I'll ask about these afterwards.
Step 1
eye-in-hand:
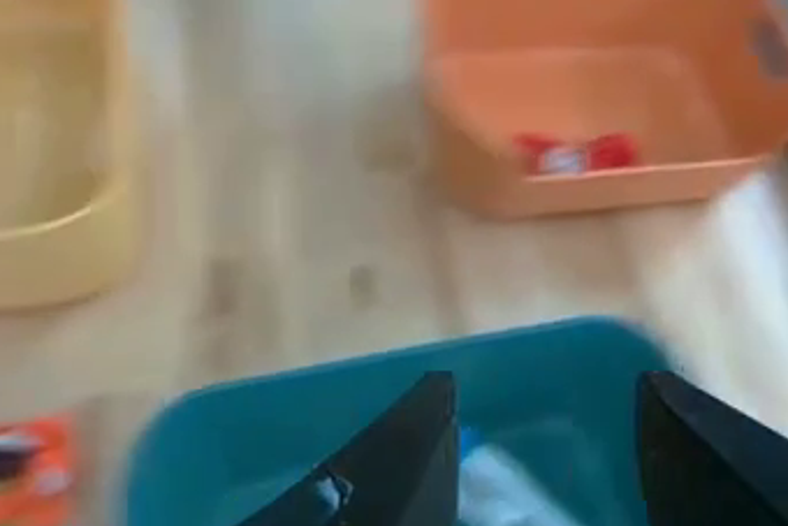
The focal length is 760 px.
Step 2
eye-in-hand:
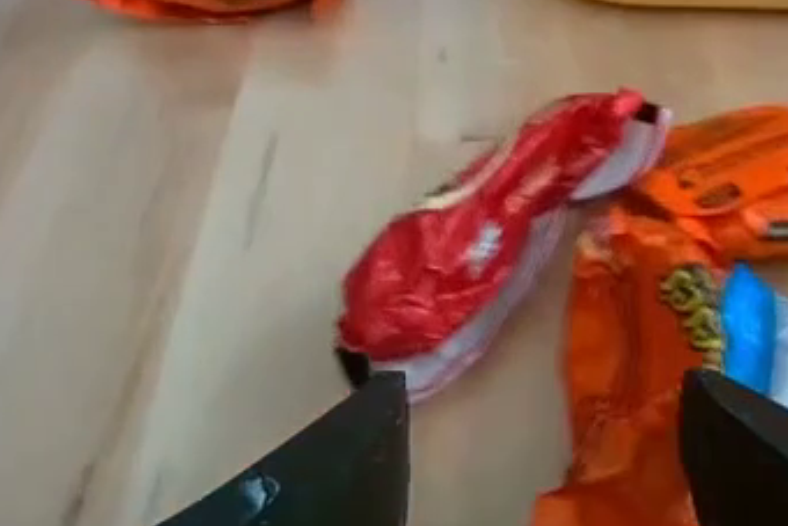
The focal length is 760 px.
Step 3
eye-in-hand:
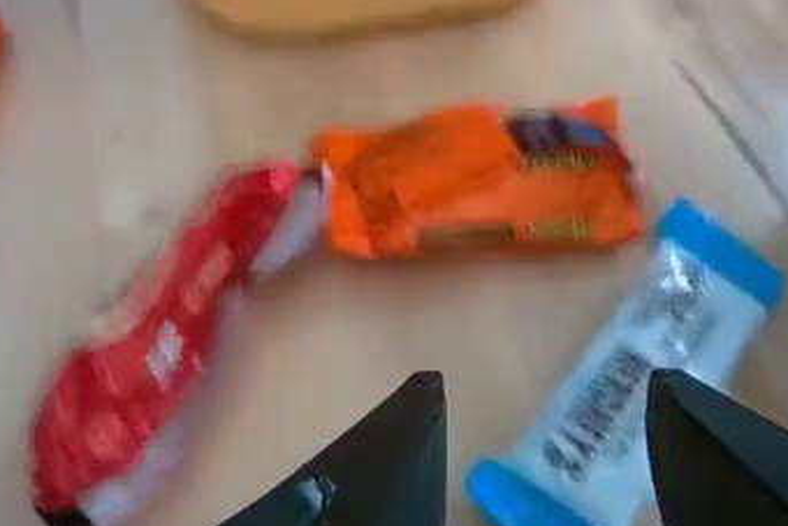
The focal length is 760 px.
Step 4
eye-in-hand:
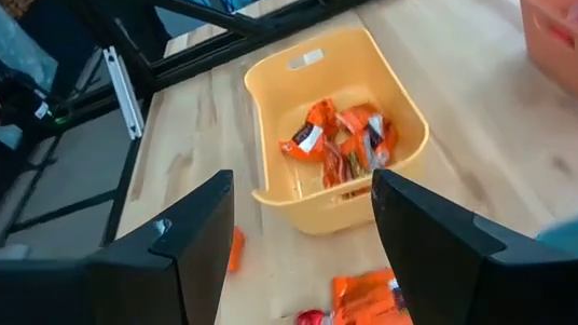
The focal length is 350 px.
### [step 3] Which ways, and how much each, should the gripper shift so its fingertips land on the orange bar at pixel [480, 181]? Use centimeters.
1.4 centimetres left, 1.5 centimetres up and 7.8 centimetres forward to reach the orange bar at pixel [480, 181].

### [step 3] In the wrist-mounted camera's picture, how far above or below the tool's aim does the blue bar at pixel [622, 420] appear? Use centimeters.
A correction of 2.2 centimetres down.

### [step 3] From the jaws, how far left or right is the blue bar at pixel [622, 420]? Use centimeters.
1.5 centimetres right.

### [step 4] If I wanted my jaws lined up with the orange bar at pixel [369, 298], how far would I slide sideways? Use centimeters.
About 5.3 centimetres right.

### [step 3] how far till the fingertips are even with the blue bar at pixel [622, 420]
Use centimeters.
Roughly 3.4 centimetres.

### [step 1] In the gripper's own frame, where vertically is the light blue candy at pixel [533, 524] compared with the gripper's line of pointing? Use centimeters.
14.6 centimetres down relative to the gripper axis.

